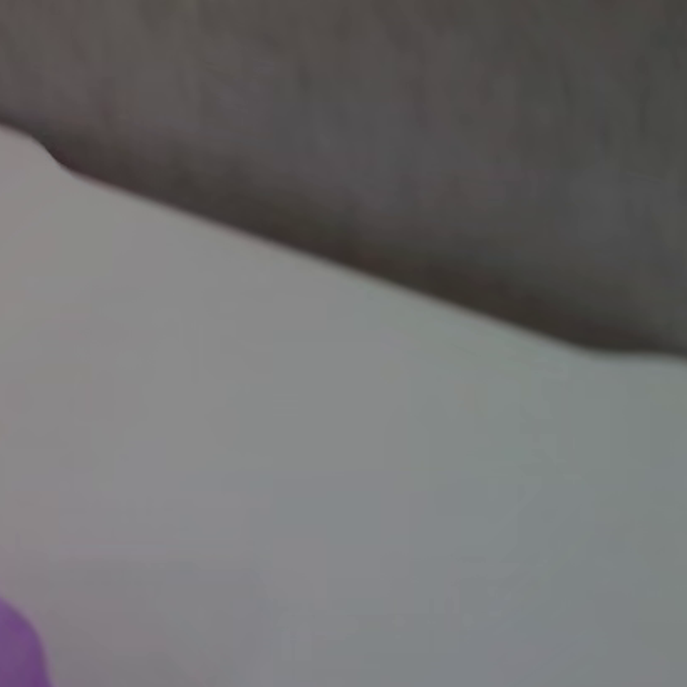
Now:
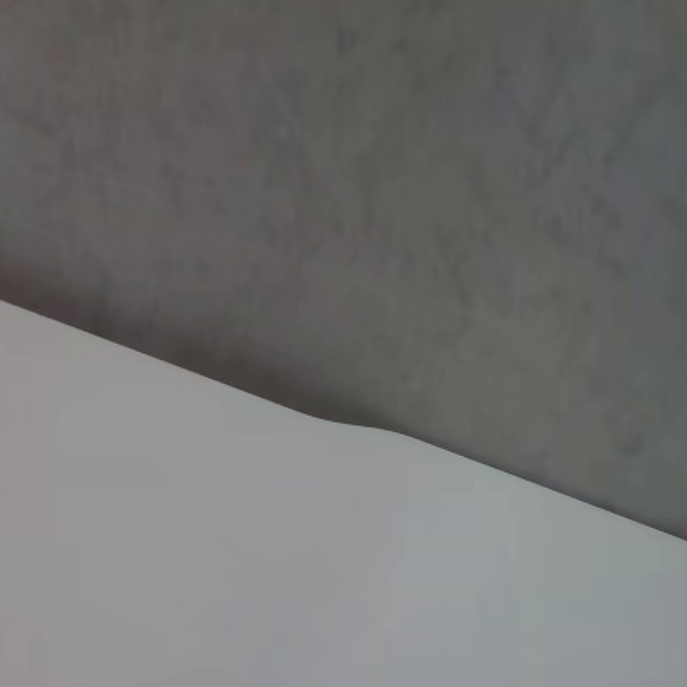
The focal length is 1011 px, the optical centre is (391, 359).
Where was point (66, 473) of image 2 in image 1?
[360, 472]
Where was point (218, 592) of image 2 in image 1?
[534, 619]
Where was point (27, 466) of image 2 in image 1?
[324, 470]
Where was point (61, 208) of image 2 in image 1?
[301, 135]
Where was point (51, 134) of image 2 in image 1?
[284, 59]
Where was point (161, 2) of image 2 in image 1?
out of view
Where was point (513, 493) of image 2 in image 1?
out of view
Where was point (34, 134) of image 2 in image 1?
[267, 60]
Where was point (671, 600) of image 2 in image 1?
out of view
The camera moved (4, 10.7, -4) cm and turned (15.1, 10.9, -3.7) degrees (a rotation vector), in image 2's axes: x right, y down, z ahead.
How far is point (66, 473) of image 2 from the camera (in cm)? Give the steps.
In image 1: (360, 472)
Lens distortion: small
Corrected for the turn = (360, 472) rotated by (-15.1, -10.9, 3.7) degrees = (137, 755)
Shift in y = 755 − 473 = 282 px
Pixels from centre = 755 − 359 = 396 px
Depth = (focal length × move down − pixels from centre × move ahead) ÷ shift = (1011 × 10.7 − 396 × (-4)) ÷ 282 = (10817.7 − (-1584)) ÷ 282 = 12401.7 ÷ 282 = 44.0 cm
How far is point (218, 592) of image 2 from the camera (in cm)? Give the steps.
In image 1: (534, 619)
Lens distortion: small
Corrected for the turn = (534, 619) rotated by (-15.1, -10.9, 3.7) degrees = (317, 932)
Shift in y = 932 − 592 = 340 px
Pixels from centre = 932 − 359 = 573 px
Depth = (focal length × move down − pixels from centre × move ahead) ÷ shift = (1011 × 10.7 − 573 × (-4)) ÷ 340 = (10817.7 − (-2292)) ÷ 340 = 13109.7 ÷ 340 = 38.6 cm
